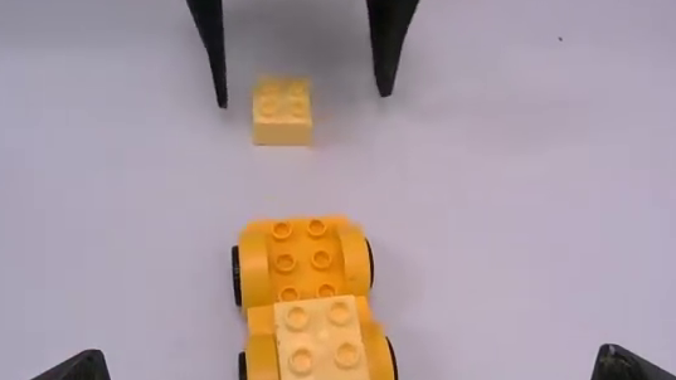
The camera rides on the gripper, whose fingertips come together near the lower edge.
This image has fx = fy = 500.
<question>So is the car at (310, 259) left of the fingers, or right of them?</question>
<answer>Left.</answer>
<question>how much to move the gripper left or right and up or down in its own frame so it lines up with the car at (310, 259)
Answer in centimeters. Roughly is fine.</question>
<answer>2 cm left and 5 cm down.</answer>
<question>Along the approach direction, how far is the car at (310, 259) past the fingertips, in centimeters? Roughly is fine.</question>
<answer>11 cm.</answer>
